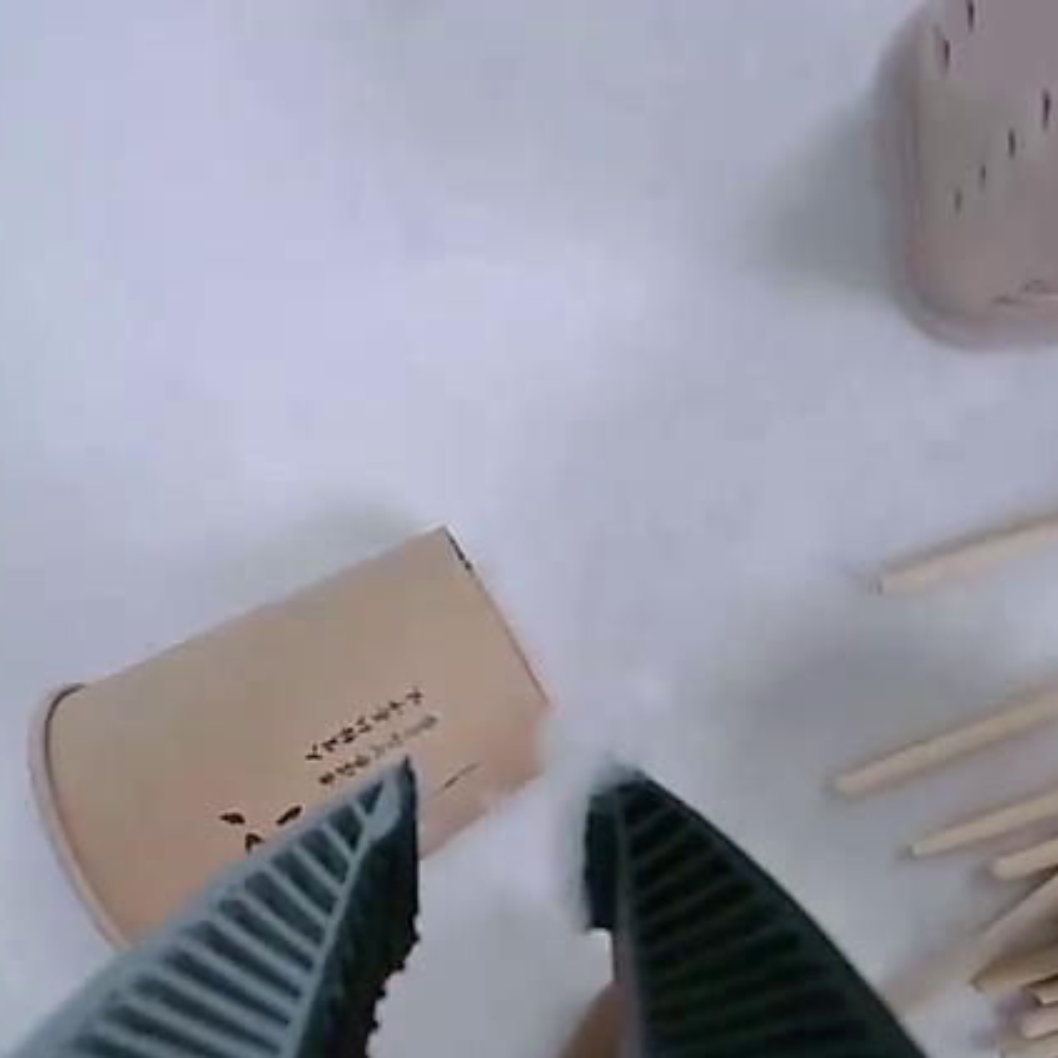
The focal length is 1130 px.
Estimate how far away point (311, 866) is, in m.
0.12
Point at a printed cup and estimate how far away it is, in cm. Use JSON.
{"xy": [288, 736], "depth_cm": 19.5}
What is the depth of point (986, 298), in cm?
21.3
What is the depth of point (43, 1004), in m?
0.27
